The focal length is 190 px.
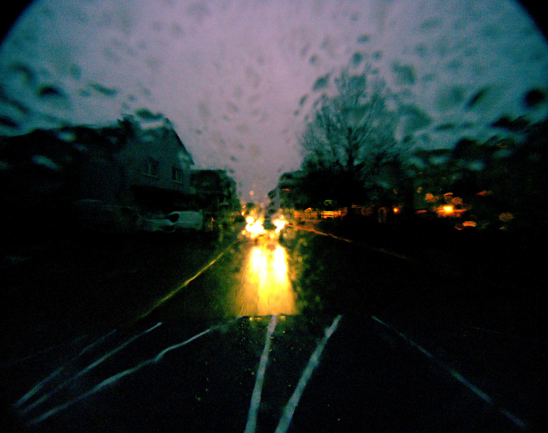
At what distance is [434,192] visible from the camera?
3161 cm

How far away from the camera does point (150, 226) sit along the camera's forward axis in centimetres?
954

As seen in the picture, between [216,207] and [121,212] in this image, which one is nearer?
[121,212]

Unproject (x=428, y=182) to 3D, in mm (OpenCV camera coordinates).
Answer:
(25878, -6057, 32492)

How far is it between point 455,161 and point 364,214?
24.5 meters

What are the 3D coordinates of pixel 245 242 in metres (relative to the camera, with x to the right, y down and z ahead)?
(-1.88, 1.54, 12.32)

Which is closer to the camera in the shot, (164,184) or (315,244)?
(315,244)

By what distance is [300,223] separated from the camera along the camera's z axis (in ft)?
80.4

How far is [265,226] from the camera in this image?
12.3 metres

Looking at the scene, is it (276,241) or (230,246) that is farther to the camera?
(276,241)

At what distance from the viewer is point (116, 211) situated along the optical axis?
968 cm

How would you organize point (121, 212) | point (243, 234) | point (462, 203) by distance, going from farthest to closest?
point (462, 203)
point (243, 234)
point (121, 212)

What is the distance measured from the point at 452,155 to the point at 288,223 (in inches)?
1118

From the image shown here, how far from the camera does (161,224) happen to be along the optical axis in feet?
33.0

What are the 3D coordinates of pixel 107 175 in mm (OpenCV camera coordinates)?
(-10668, -2748, 12269)

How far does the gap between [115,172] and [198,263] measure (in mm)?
10080

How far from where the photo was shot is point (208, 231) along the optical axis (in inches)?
509

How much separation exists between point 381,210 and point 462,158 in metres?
23.1

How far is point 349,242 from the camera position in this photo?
1058 centimetres

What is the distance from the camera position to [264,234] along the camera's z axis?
12.3 metres

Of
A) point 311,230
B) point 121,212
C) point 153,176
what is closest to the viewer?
point 121,212

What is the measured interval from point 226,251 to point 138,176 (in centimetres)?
876

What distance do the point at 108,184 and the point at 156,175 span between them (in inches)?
121
